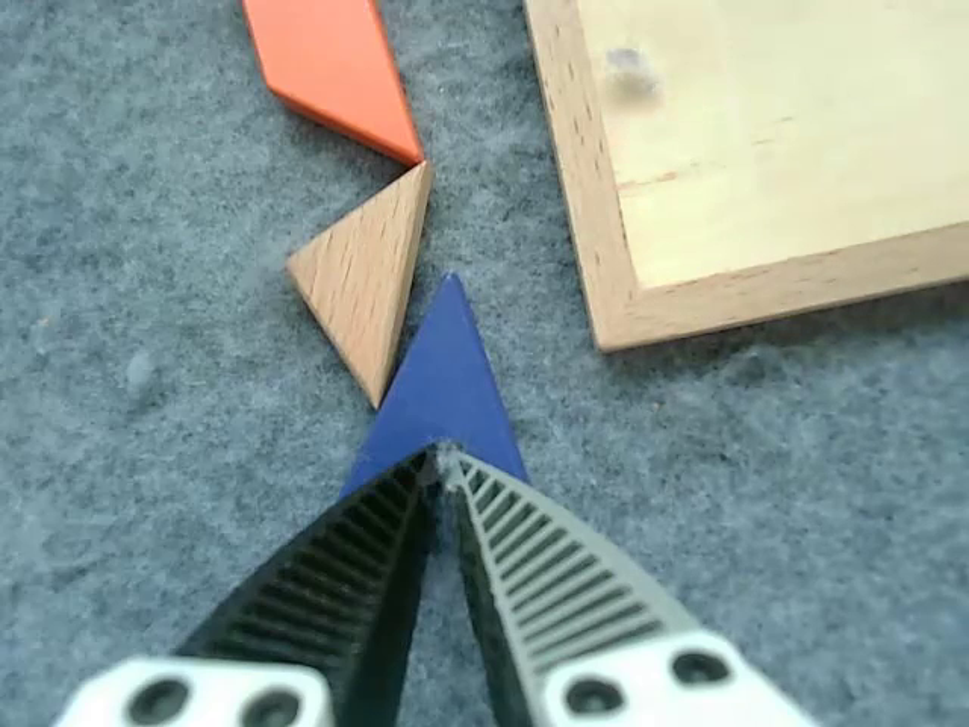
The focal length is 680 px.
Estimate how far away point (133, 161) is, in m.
0.15
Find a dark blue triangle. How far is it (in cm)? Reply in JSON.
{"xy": [441, 380], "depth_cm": 12.8}
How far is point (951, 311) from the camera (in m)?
0.13
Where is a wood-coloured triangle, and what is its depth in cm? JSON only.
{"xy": [365, 279], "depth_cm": 13.1}
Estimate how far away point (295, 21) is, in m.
0.14
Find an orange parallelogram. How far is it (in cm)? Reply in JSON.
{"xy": [326, 62], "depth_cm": 13.4}
